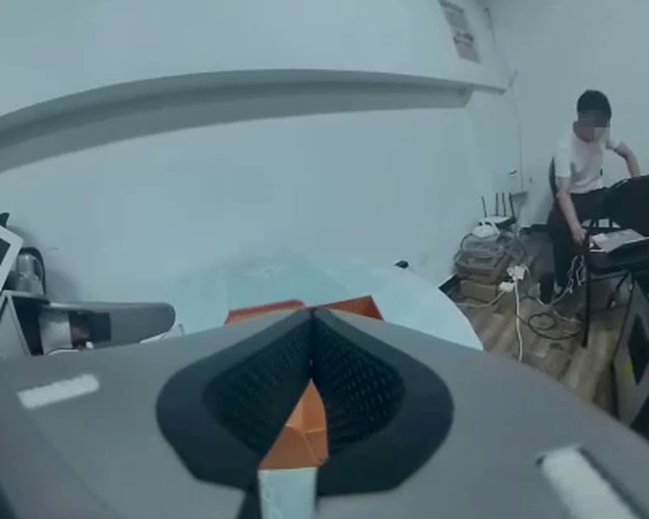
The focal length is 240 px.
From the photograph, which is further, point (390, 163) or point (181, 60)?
point (390, 163)

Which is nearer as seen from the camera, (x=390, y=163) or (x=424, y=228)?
(x=390, y=163)

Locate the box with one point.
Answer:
(295, 421)

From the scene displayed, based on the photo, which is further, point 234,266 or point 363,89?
point 363,89

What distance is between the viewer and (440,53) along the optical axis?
1.114 metres

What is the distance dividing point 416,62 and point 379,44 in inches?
10.98

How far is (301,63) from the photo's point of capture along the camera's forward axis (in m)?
0.768

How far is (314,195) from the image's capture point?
1.089 meters

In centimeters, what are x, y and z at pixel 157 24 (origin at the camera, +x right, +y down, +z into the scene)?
(-60.7, -78.0, 48.7)

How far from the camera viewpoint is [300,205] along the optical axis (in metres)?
1.066

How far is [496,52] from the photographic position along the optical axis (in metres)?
1.446

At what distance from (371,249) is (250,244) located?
63.1cm

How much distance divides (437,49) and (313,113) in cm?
101.8

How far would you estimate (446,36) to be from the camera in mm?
1125

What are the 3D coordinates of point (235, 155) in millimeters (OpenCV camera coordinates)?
(-366, -411, 892)

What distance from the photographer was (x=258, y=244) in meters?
1.017

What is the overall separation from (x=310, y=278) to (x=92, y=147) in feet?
3.059

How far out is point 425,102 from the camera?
51.51 inches
